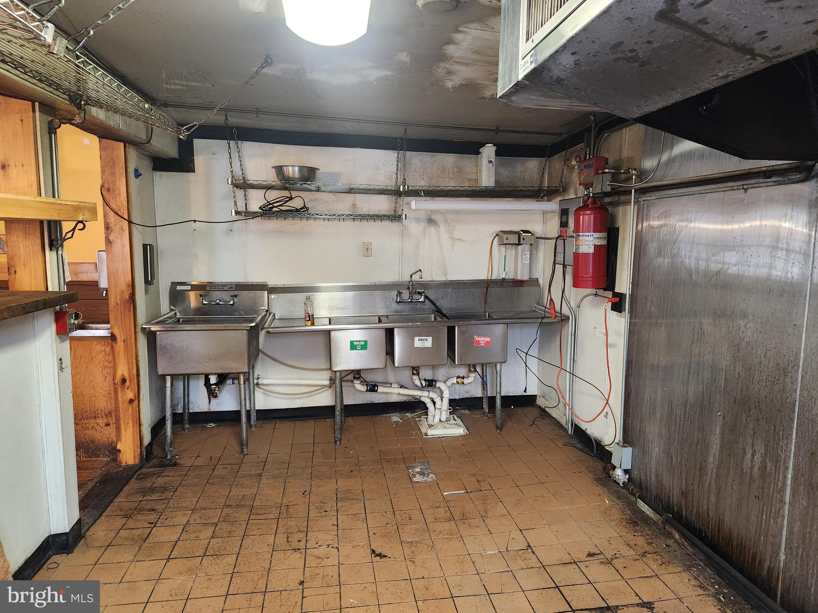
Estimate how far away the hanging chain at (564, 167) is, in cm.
425.5
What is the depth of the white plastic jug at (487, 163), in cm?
444.9
